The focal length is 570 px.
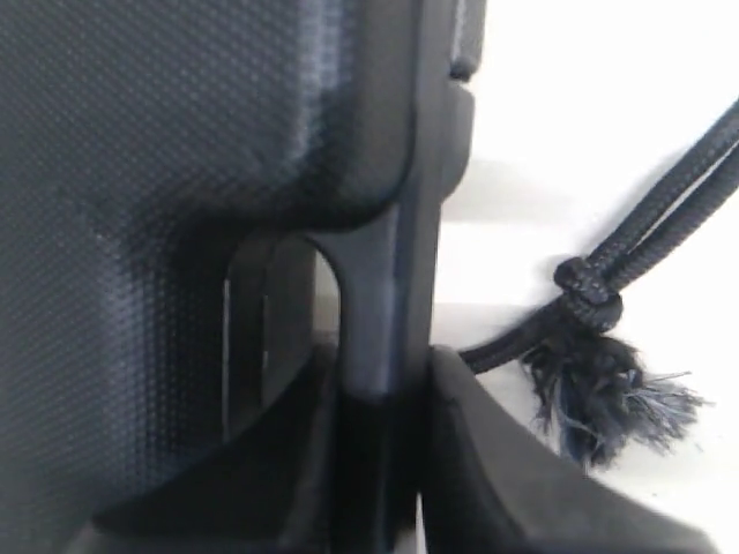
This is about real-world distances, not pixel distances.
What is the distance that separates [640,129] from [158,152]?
0.445 feet

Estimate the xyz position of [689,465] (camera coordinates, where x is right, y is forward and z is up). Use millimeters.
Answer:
(96, 171, -63)

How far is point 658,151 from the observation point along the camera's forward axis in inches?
6.39

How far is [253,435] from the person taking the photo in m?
0.083

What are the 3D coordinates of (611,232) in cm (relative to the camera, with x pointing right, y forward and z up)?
(7.2, 16.9, 0.6)

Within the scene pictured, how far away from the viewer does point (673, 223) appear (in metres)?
0.157

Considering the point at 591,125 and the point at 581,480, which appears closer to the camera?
the point at 581,480

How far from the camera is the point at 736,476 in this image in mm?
168

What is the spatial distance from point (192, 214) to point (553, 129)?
0.396ft

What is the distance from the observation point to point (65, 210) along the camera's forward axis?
0.286 feet

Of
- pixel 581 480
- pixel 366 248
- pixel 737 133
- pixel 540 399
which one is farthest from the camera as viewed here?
pixel 540 399

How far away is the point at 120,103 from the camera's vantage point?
0.082 metres

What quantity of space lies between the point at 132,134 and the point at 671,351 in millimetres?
157

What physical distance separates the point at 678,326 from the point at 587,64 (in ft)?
0.264

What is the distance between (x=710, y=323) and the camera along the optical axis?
0.540 feet

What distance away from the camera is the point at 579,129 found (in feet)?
0.549

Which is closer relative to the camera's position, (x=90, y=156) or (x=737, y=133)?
(x=90, y=156)

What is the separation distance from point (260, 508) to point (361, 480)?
47mm

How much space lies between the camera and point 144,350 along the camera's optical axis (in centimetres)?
9.0

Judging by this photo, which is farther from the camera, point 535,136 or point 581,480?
point 535,136

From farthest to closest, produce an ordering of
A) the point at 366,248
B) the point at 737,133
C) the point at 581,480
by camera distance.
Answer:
1. the point at 737,133
2. the point at 366,248
3. the point at 581,480

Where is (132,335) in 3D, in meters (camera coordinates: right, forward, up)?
(-0.037, 0.089, -0.013)
